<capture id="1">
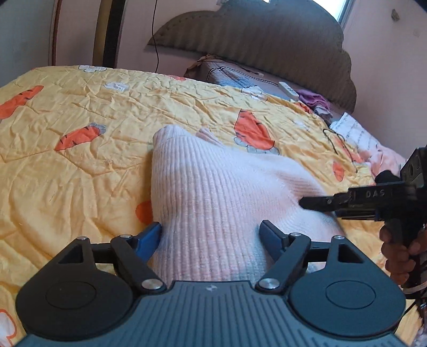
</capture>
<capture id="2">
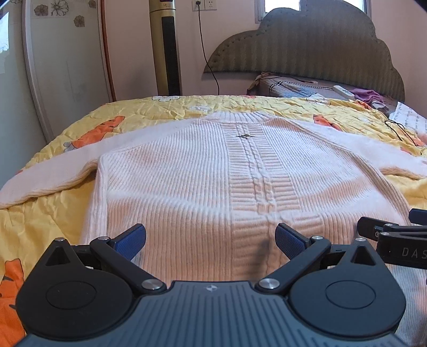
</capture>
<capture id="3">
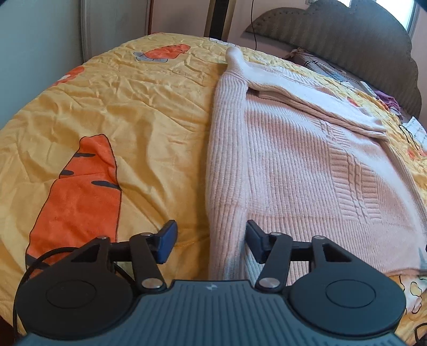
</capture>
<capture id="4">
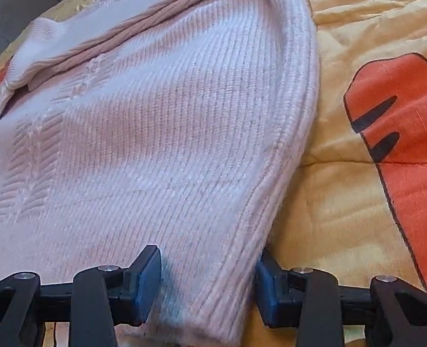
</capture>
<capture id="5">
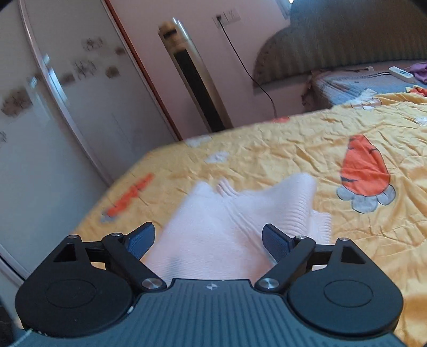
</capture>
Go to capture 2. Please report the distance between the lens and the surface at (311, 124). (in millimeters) 429
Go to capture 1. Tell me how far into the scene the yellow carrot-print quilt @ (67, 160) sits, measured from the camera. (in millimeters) 236
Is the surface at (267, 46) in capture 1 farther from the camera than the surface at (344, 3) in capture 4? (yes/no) Yes
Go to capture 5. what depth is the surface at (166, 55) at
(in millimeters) 1245
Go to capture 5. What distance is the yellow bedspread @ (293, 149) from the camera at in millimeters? 407
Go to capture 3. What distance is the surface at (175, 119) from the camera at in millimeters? 251
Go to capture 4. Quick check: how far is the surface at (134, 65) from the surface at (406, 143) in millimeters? 256
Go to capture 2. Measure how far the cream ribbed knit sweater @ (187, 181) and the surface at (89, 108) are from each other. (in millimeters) 1184
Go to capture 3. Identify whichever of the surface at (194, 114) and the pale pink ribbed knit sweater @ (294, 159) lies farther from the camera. surface at (194, 114)
